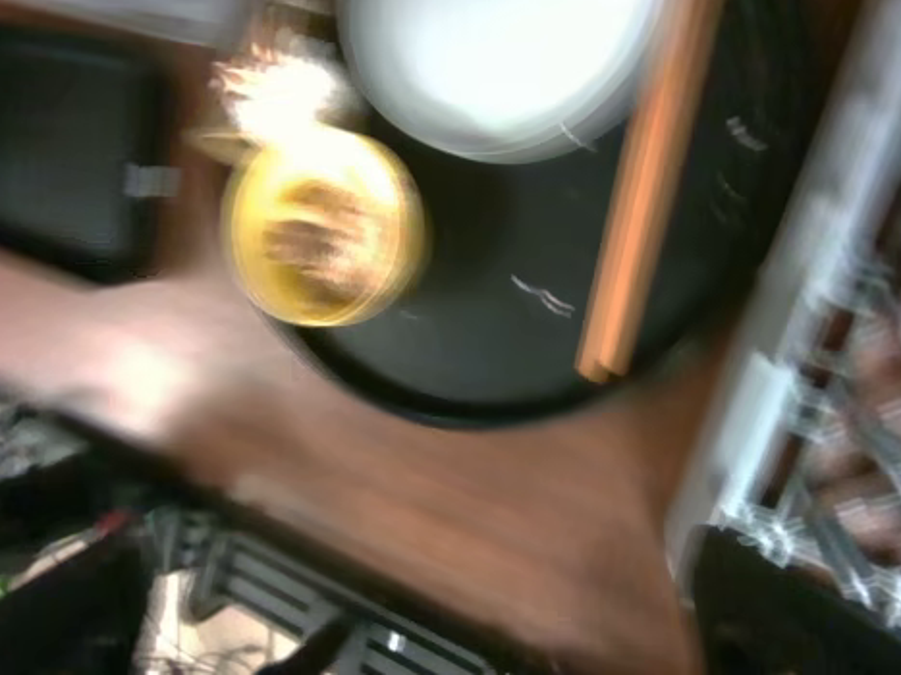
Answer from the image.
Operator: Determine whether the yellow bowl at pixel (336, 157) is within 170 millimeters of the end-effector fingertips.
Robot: No.
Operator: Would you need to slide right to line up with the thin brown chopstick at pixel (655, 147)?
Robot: Yes.
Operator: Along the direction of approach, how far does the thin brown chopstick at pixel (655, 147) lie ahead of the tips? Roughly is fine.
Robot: The thin brown chopstick at pixel (655, 147): 0.28 meters.
